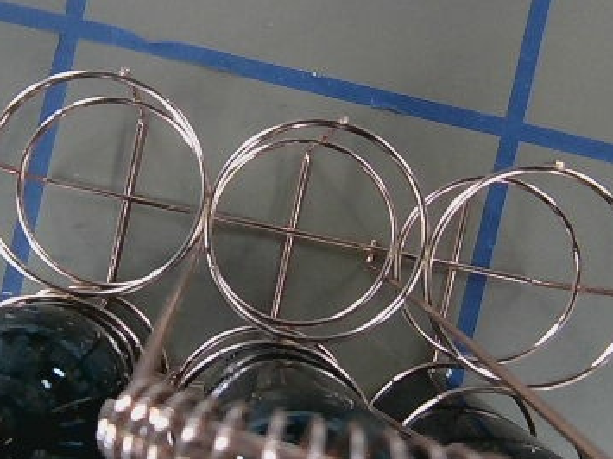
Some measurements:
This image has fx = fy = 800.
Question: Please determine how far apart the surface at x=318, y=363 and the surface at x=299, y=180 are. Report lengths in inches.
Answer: 3.9 inches

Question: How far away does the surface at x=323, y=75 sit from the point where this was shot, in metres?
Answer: 0.421 metres

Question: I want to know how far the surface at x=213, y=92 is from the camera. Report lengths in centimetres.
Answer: 41.6 centimetres

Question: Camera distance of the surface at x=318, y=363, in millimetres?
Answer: 379 millimetres

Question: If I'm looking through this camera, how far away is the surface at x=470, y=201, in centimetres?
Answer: 42.8 centimetres

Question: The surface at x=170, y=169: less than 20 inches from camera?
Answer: yep

